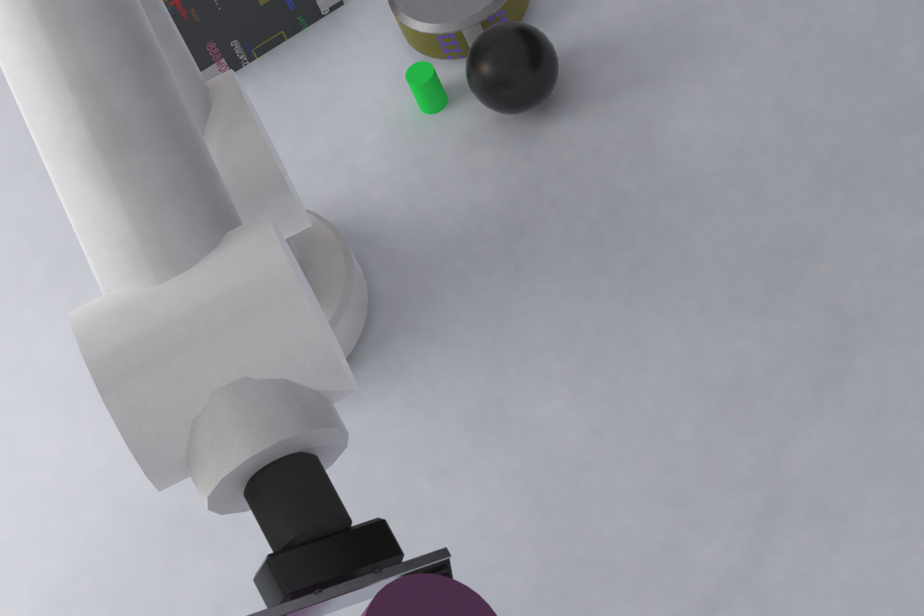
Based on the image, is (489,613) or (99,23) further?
(99,23)

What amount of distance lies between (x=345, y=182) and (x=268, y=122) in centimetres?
7.8

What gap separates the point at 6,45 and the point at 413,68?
42.0cm

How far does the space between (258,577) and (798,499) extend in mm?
359

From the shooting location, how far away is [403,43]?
2.00 m

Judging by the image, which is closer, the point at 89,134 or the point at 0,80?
the point at 89,134

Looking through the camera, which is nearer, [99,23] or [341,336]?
[99,23]

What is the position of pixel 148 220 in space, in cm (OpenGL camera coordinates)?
(-15.1, 4.2, -153.0)

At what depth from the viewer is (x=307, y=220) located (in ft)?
5.83

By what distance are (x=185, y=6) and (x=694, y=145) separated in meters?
0.33

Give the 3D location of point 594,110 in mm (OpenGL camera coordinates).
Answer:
(80, 119, -1920)

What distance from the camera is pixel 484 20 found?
1.95 m

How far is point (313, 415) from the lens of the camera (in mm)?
1509

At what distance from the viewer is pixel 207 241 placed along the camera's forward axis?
1.53 meters

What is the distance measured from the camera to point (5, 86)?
2.08 meters

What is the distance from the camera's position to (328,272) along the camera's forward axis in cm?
186.2

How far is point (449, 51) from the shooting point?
6.442 feet
